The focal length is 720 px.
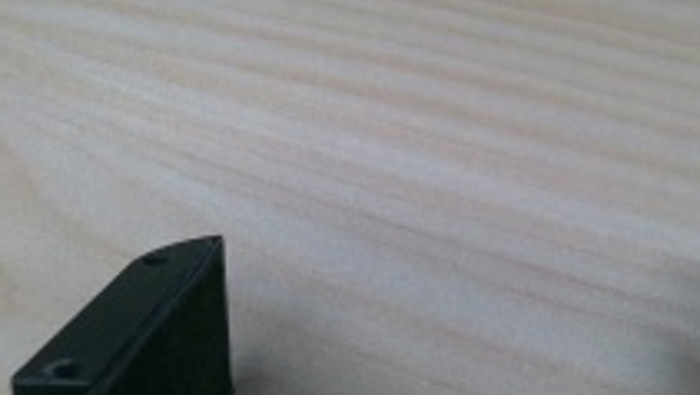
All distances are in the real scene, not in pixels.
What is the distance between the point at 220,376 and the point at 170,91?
2.42 inches

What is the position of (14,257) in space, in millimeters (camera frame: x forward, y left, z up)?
(119, 53, -10)

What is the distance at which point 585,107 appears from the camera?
127 millimetres

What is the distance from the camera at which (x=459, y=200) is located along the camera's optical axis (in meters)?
0.12

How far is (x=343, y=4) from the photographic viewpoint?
0.14m

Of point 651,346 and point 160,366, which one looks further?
point 651,346

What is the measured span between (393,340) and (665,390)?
40 mm

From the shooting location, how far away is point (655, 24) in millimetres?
137

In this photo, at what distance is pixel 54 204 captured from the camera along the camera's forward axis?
12.4cm

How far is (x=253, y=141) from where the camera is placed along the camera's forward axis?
5.04 inches

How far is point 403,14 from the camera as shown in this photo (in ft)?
0.47

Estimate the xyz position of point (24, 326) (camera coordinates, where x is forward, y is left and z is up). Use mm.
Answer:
(112, 49, -20)

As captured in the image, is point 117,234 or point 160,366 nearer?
point 160,366

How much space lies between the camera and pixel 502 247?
0.11 metres

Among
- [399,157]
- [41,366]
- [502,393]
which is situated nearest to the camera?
[41,366]

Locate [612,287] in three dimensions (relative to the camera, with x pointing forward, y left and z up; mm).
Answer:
(108, -40, -14)

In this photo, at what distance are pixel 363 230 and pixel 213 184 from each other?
0.03m

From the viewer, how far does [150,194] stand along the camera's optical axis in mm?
123

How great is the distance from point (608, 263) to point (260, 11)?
8.2 cm

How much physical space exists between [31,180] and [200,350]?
0.207ft

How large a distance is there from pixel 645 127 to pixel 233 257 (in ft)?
0.24

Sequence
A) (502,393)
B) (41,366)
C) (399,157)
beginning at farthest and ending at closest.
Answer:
1. (399,157)
2. (502,393)
3. (41,366)

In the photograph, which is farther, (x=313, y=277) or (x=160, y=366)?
(x=313, y=277)
